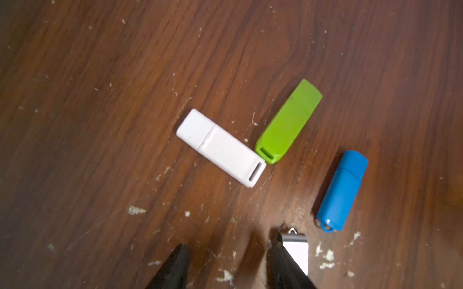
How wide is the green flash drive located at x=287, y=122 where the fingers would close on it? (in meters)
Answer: Maybe 0.02 meters.
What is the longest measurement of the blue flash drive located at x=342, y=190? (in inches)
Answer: Approximately 2 inches.
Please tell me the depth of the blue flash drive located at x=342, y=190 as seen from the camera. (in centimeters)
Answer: Estimated at 11 centimeters.
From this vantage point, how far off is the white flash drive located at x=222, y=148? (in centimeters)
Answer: I'd estimate 10 centimeters.
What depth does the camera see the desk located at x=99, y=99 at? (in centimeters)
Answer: About 10 centimeters from the camera.
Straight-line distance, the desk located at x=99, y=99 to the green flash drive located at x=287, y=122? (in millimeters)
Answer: Just about 117 millimeters.
